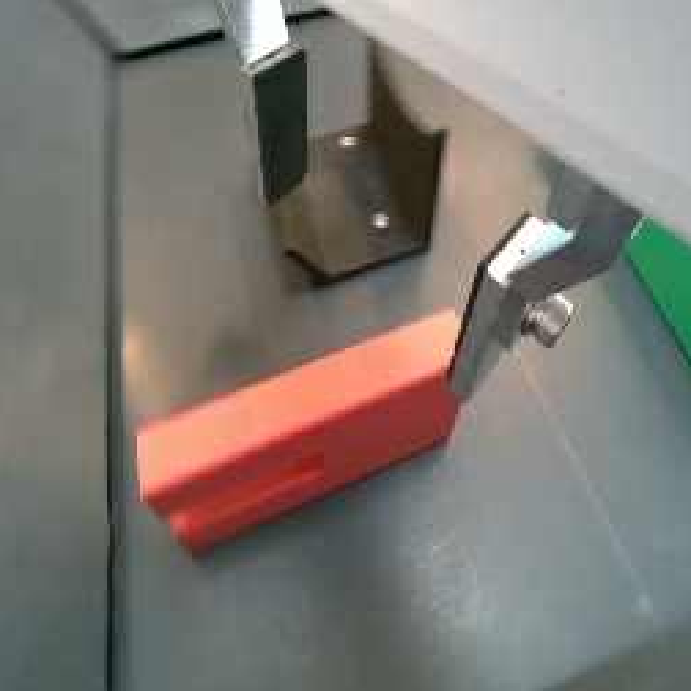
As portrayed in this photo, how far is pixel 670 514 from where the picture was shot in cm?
22.7

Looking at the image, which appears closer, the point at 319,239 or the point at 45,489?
the point at 45,489

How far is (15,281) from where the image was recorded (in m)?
0.24

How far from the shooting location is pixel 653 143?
0.06 meters

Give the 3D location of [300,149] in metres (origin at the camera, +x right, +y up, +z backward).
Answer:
(-0.018, 0.058, -0.171)

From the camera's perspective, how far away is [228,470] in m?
0.18

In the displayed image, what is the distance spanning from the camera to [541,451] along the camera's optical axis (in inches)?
9.59

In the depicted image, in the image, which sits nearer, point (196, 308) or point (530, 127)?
point (530, 127)

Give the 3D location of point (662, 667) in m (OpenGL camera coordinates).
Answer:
(0.135, -0.104, -0.184)

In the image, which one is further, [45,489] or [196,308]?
[196,308]

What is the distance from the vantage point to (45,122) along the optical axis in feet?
1.07

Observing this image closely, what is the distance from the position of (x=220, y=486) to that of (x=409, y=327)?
0.333 ft

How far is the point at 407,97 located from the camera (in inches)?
15.90

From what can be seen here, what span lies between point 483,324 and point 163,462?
0.13 m

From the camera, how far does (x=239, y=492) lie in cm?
20.8

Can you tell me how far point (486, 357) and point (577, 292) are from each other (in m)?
0.21

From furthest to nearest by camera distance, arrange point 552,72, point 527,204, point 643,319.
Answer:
point 527,204, point 643,319, point 552,72

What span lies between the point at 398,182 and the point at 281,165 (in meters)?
0.17

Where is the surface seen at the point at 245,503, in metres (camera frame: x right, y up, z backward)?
(-0.049, -0.058, -0.208)

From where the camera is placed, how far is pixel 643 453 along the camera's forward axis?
242 mm

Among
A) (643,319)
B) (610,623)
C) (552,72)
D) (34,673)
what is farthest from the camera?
(643,319)

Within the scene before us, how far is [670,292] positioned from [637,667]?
178 millimetres

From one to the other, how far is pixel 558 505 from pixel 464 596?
0.07 meters
